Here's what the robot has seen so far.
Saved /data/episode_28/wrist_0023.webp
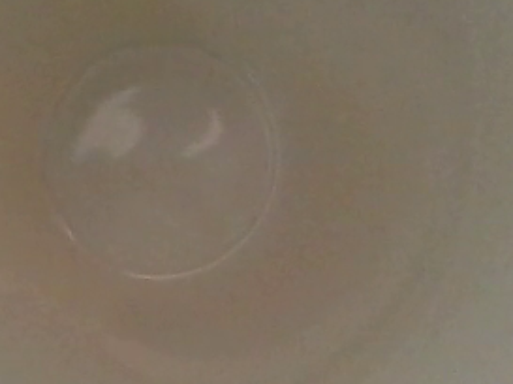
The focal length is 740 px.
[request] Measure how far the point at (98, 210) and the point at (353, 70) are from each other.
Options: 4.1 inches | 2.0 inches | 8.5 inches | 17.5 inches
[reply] 2.0 inches
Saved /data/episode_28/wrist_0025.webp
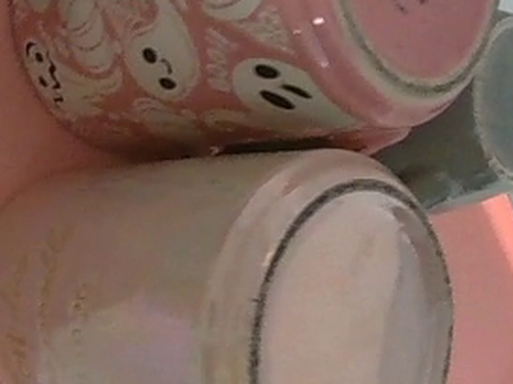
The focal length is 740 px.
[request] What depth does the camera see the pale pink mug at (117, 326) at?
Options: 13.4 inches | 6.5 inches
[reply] 6.5 inches
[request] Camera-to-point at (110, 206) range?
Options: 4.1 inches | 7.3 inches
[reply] 7.3 inches
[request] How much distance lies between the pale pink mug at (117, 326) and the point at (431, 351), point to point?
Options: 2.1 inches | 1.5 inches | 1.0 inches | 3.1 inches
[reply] 3.1 inches
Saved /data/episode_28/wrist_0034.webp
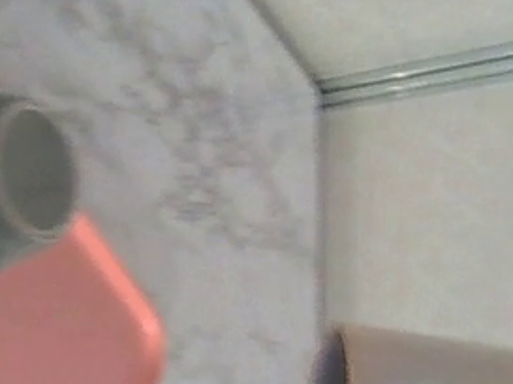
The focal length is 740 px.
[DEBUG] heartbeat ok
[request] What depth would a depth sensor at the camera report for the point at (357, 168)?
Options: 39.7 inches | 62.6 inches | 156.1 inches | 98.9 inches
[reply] 39.7 inches
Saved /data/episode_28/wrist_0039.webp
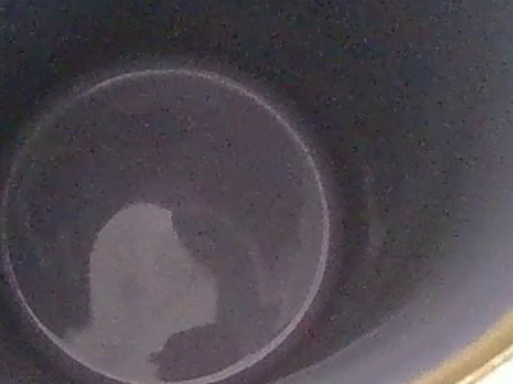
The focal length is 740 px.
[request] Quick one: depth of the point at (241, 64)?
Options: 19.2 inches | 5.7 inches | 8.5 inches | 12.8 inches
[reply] 5.7 inches
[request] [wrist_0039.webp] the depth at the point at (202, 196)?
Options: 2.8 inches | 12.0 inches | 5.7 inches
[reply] 5.7 inches
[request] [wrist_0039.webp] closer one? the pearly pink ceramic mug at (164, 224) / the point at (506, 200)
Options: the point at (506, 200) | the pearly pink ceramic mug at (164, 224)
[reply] the point at (506, 200)
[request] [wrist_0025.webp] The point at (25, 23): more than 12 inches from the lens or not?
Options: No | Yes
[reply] No
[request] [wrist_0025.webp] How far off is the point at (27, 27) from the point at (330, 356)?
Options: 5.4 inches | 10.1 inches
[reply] 5.4 inches
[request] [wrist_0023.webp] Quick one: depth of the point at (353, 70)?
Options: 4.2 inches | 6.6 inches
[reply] 4.2 inches
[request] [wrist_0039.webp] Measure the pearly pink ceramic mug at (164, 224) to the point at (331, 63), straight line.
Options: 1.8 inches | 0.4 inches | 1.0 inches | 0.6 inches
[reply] 1.8 inches
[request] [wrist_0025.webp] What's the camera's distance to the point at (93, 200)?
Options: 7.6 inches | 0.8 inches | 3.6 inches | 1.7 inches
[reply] 7.6 inches
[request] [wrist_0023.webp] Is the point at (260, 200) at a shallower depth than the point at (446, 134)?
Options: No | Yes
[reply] No
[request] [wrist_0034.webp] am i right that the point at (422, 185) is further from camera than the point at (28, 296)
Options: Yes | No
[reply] Yes
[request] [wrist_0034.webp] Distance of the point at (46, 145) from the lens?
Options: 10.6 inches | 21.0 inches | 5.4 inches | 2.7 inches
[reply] 10.6 inches
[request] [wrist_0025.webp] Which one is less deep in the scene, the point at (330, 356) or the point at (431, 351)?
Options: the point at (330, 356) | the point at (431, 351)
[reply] the point at (330, 356)
